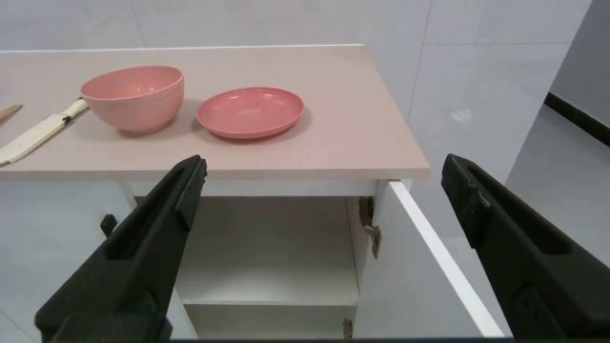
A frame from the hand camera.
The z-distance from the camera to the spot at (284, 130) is 47.9 cm.
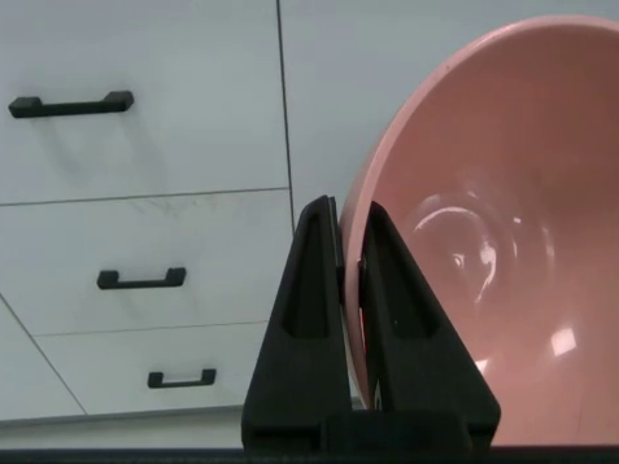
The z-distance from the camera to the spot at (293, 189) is 44.8 cm.
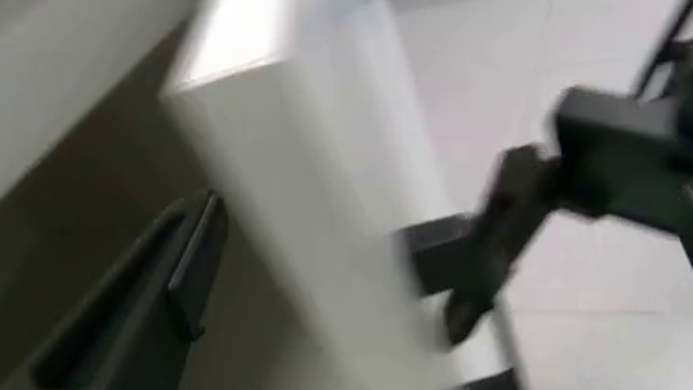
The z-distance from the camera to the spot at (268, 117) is 10.6 cm.
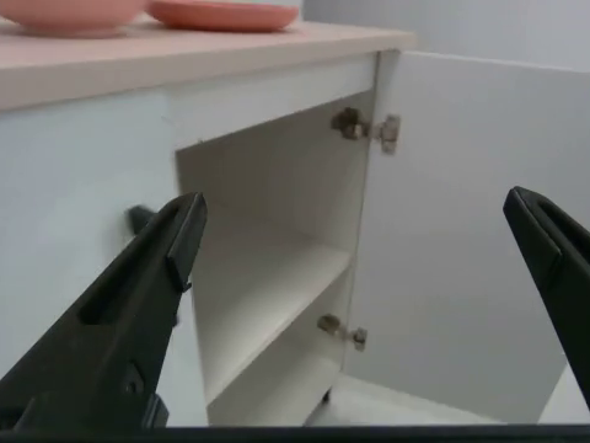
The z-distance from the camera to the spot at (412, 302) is 70.5 cm.
